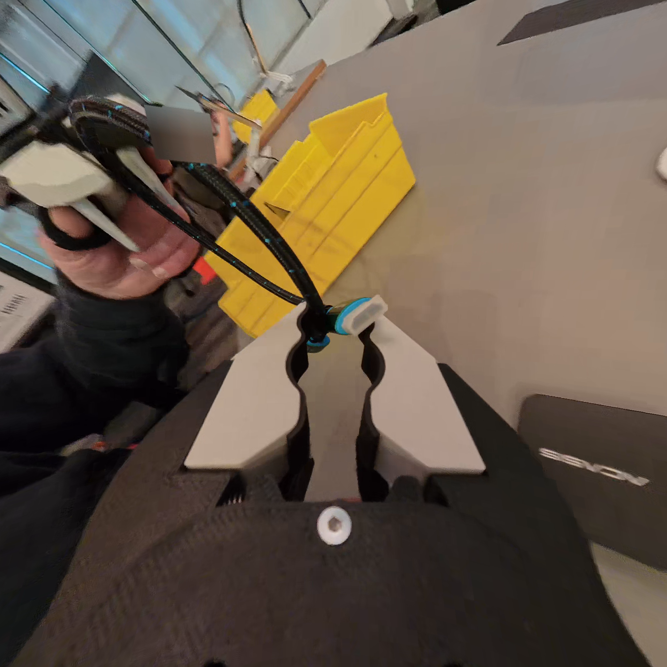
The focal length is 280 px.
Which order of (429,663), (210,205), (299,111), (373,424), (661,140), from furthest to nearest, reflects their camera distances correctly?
(210,205)
(299,111)
(661,140)
(373,424)
(429,663)

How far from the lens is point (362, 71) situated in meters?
0.87

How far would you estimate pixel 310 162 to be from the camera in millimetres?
464

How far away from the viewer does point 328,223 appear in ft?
1.06

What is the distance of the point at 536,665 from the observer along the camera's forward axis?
3.6 centimetres

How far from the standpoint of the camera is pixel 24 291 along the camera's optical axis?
580mm

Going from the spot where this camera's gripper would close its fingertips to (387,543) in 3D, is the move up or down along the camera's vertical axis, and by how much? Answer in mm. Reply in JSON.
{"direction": "down", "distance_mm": 51}

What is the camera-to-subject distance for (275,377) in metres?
0.09

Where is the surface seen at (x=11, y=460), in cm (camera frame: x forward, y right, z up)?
(29.5, -33.9, -13.4)

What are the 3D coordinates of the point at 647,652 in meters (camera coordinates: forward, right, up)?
(0.105, 0.118, -0.120)

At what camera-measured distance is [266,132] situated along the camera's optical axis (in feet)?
4.89

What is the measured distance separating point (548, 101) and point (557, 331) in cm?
26.1

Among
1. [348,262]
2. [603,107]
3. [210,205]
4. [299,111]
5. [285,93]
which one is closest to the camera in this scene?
[603,107]

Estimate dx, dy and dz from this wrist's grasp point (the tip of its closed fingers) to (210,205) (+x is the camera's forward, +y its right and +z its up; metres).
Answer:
(1.450, -0.706, 0.720)

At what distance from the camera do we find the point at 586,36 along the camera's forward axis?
288mm

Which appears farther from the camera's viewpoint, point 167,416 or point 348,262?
point 348,262

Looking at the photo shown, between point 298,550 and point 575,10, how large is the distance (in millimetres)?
568

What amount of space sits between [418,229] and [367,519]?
0.31 m

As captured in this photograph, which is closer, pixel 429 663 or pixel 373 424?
pixel 429 663

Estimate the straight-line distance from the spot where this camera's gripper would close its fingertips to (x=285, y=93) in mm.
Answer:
2176

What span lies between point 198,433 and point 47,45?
17.620 feet

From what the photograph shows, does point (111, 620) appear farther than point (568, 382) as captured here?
No

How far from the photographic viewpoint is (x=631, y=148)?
0.20 metres

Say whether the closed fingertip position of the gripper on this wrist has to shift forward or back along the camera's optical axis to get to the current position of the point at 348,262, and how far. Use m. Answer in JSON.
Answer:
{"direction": "forward", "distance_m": 0.211}

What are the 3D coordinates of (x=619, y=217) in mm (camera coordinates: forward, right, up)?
(184, 189, 76)

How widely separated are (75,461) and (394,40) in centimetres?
119.1

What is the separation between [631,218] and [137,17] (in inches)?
213.33
